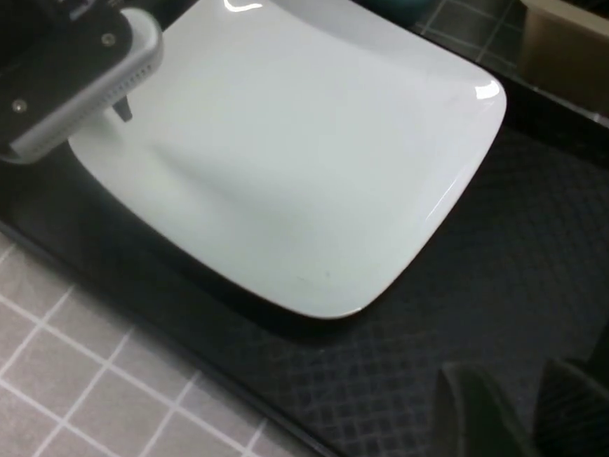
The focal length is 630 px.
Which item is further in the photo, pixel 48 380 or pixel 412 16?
pixel 412 16

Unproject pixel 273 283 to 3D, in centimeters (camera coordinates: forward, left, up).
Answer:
(38.7, 1.9, -3.4)

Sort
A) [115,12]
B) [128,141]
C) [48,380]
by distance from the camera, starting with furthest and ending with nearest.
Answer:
[128,141]
[48,380]
[115,12]

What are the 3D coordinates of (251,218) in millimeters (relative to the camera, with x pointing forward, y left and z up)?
(423, 35, 7)

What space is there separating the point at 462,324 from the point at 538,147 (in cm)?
15.4

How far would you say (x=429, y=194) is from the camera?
42.6 centimetres

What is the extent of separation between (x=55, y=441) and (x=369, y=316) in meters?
0.197

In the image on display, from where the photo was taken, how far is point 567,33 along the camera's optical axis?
421mm

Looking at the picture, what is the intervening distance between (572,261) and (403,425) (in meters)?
0.161

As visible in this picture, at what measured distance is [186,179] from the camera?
0.435m

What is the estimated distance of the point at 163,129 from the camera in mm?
454

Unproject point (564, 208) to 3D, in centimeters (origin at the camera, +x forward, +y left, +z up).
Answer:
(44.5, -17.8, 1.3)

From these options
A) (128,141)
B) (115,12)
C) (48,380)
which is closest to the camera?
(115,12)

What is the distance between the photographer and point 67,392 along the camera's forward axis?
1.206 ft

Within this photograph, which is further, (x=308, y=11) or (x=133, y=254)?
(x=308, y=11)

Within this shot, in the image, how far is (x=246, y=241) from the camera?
0.414 meters

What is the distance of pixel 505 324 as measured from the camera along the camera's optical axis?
40.1 cm

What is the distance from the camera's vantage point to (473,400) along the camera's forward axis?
96mm

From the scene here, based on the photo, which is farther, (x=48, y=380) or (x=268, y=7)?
(x=268, y=7)

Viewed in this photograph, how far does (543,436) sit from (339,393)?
26.9 centimetres

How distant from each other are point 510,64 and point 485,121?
90 mm

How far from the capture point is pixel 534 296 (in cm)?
41.1

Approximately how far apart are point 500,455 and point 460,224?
0.360m
